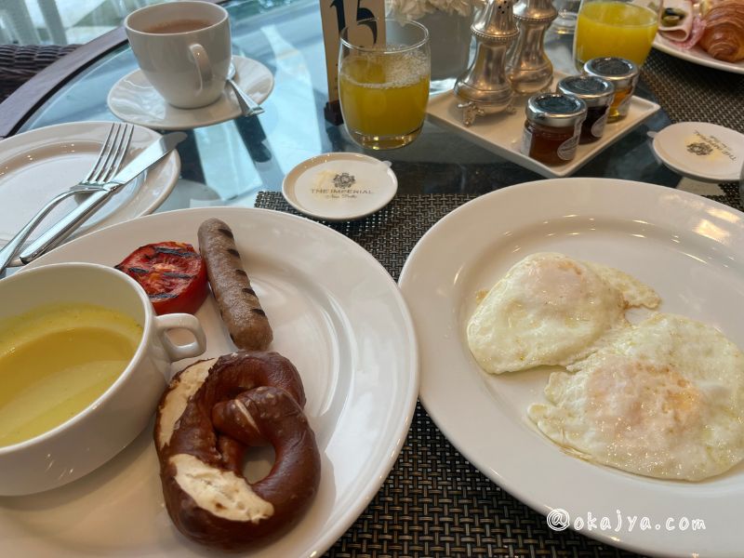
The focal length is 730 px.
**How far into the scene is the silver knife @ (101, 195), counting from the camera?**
49.0 centimeters

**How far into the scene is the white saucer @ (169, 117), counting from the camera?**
58.3 centimeters

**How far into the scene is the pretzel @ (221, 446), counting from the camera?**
35.0 centimeters

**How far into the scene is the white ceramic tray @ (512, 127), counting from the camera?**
58.5 centimeters

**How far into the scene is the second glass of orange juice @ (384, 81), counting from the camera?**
55.4 centimeters

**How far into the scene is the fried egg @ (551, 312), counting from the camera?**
43.6 centimeters

